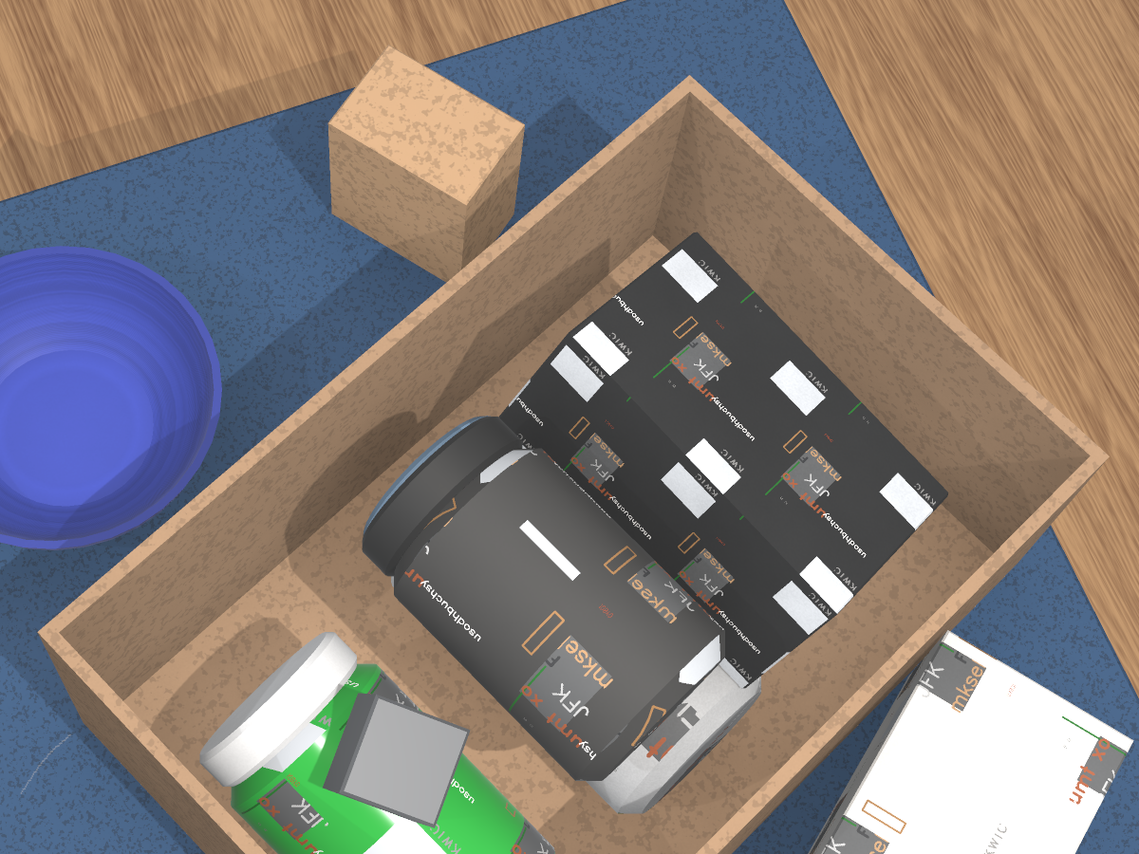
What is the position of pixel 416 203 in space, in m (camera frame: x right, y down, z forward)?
(-0.058, -0.085, 0.857)

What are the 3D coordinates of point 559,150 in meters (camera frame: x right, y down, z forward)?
(-0.004, -0.114, 0.931)

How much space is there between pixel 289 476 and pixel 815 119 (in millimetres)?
296

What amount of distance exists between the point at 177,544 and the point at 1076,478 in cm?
30.2

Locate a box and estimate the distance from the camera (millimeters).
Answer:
(423, 164), 838 millimeters

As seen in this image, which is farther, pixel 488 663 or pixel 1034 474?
pixel 1034 474

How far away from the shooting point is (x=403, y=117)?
0.84 m

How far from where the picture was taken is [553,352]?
0.75m

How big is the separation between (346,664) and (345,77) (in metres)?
1.17

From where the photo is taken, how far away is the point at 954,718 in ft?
2.59

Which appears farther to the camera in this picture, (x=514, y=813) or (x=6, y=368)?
(x=6, y=368)

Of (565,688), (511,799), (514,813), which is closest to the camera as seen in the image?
(565,688)

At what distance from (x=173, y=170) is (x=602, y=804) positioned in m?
0.31

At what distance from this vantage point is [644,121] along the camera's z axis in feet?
2.63

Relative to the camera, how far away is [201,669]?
2.748 feet

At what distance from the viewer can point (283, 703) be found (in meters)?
0.74

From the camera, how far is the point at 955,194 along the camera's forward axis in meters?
1.86

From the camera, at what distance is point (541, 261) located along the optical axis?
0.82 meters
